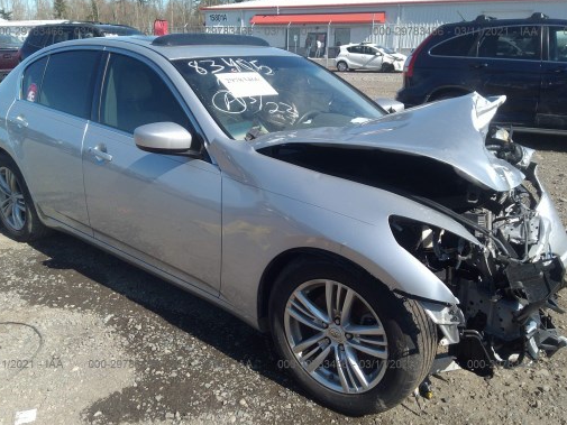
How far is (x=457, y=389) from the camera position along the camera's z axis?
9.44 feet

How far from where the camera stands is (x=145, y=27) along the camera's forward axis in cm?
6640

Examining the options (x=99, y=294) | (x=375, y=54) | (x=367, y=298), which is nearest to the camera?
(x=367, y=298)

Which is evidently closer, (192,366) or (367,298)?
(367,298)

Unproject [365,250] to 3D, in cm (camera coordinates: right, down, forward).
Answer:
(35, 17, 236)

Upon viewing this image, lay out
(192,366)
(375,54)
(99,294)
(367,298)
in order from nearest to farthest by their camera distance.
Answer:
(367,298) → (192,366) → (99,294) → (375,54)

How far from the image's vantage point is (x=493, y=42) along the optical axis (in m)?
8.28

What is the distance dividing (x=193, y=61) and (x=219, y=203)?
1068 millimetres

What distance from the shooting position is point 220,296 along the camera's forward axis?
307cm

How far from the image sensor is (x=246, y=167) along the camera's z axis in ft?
9.19

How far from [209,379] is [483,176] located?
1.75 meters

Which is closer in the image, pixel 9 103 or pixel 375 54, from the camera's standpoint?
pixel 9 103

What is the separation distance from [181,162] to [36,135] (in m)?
1.70

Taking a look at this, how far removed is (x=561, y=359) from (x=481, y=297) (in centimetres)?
104

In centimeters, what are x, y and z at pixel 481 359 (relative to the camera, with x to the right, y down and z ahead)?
(89, 66, 245)

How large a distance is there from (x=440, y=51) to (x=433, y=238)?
680 centimetres

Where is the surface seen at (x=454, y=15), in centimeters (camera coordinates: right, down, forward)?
(1155, -1337, 3746)

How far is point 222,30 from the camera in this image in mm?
40896

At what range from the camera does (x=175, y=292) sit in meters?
3.89

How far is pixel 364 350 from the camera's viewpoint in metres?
2.55

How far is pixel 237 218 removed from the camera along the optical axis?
9.19 feet

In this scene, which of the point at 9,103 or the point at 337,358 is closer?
the point at 337,358

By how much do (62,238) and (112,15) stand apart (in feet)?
239
